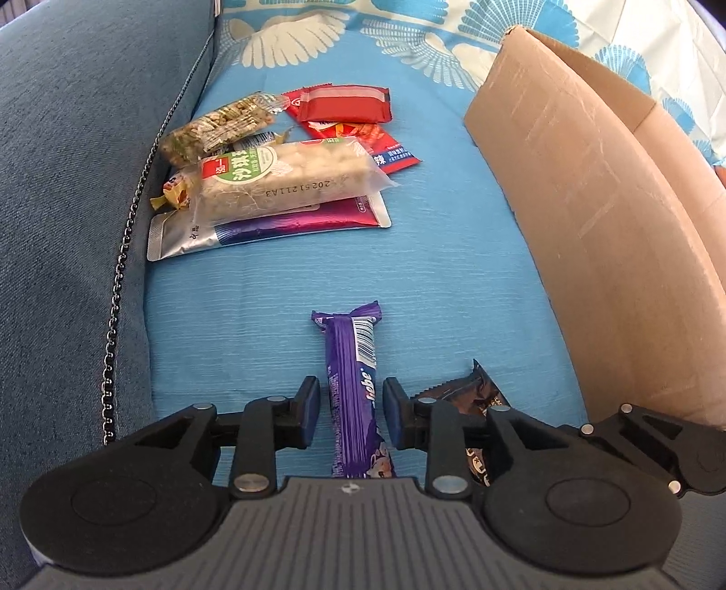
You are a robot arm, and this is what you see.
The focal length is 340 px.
The distance between the camera and the open cardboard box at (x=589, y=218) comes out to 18 cm.
The estimated depth of the purple snack bar at (x=354, y=390) from the camera is 14 cm.
For point (x=357, y=398) versus point (x=343, y=277), closer to the camera is point (x=357, y=398).
